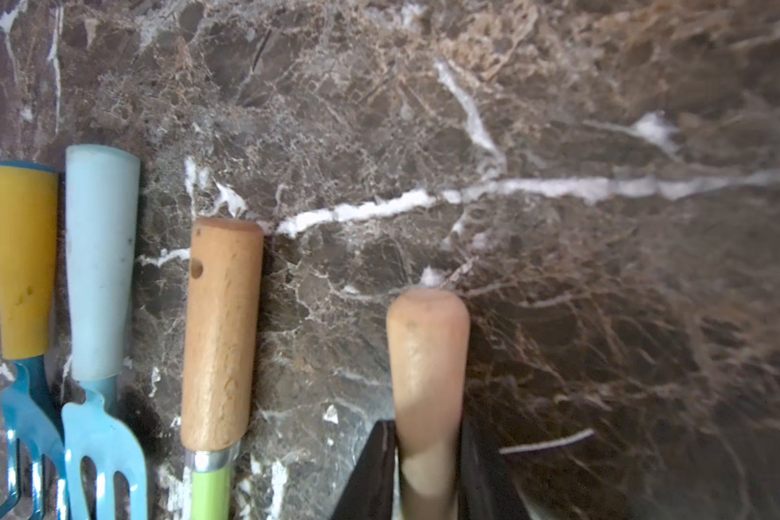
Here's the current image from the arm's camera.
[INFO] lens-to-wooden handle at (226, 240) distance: 112 mm.
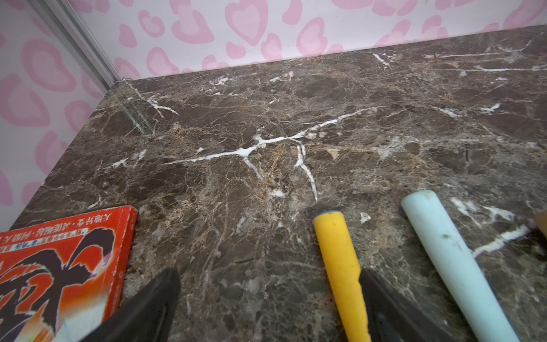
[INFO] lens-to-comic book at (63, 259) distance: 163 mm.
